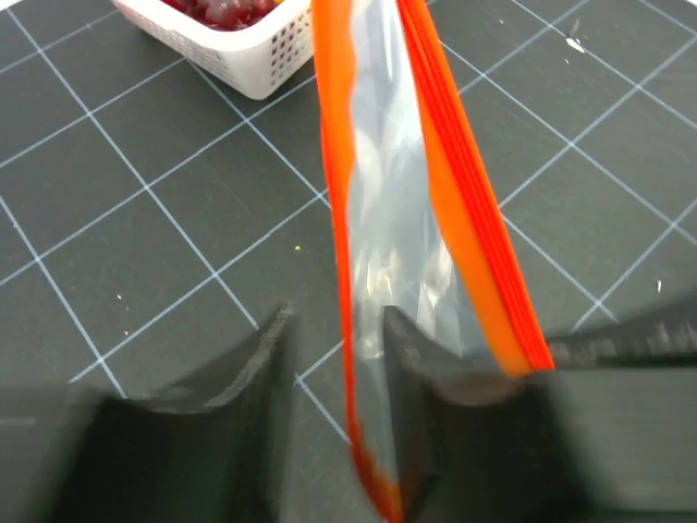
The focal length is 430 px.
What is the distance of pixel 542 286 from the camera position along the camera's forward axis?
1.103 feet

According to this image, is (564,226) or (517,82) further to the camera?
(517,82)

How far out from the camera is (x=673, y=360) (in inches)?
2.87

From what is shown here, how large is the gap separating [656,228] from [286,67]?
1.144ft

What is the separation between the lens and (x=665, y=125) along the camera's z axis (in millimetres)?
394

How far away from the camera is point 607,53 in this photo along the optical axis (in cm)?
42.8

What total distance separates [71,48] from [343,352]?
0.420 meters

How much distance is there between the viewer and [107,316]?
0.328 meters

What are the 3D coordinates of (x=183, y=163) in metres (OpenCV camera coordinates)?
(-0.148, -0.089, 0.381)

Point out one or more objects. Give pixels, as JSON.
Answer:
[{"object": "zipper", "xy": [466, 196]}]

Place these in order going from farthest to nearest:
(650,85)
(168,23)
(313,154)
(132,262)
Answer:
(650,85) → (313,154) → (132,262) → (168,23)

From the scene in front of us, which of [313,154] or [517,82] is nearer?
[313,154]

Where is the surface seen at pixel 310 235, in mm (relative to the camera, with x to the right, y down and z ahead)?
(-32, -23, 353)

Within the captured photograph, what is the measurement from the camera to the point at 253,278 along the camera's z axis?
34.0 centimetres

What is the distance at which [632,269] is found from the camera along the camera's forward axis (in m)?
0.341

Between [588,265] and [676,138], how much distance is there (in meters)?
0.165

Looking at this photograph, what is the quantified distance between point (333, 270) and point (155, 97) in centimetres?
25.1

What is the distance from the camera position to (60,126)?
39.8 centimetres
